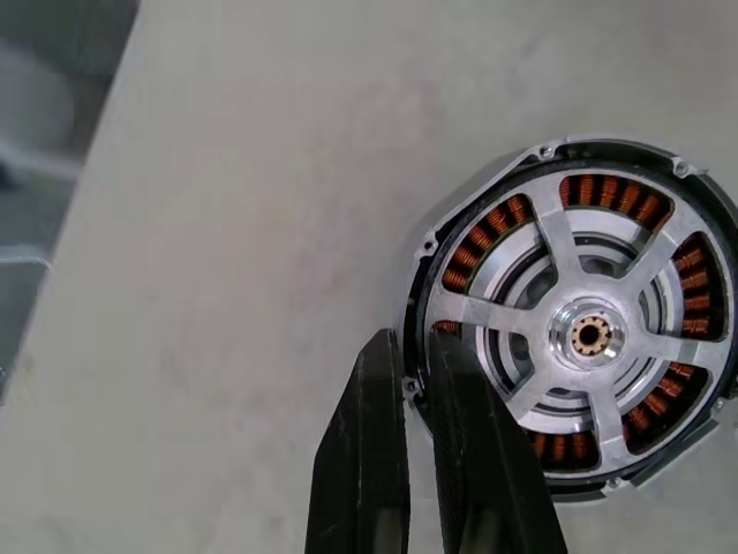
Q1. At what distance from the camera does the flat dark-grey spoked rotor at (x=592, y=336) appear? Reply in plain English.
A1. The flat dark-grey spoked rotor at (x=592, y=336) appears at a camera distance of 0.098 meters.

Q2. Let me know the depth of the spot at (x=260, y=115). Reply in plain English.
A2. The distance between the lens and the spot at (x=260, y=115) is 0.166 meters.

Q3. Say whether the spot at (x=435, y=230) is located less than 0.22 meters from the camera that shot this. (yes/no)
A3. yes

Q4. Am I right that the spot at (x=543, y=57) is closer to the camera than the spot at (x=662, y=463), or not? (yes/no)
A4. no

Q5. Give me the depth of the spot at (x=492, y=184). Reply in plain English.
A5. The camera is separated from the spot at (x=492, y=184) by 0.099 meters.

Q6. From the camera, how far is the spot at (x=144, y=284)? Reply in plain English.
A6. Relative to the camera, the spot at (x=144, y=284) sits at a depth of 0.159 meters.

